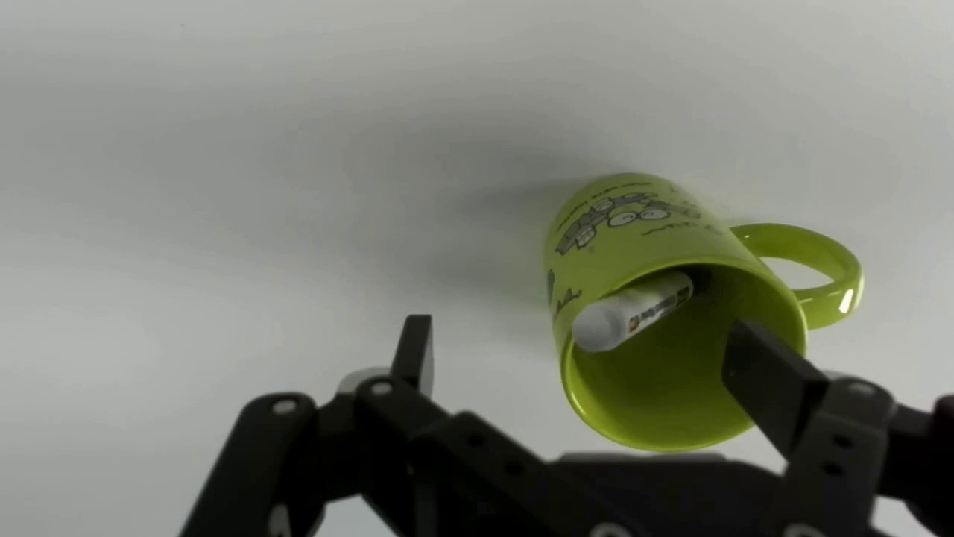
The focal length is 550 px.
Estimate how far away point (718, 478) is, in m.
0.091
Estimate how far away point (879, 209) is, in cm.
26.5
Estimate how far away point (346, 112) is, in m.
0.251
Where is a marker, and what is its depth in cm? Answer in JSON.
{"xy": [634, 310], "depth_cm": 17.6}
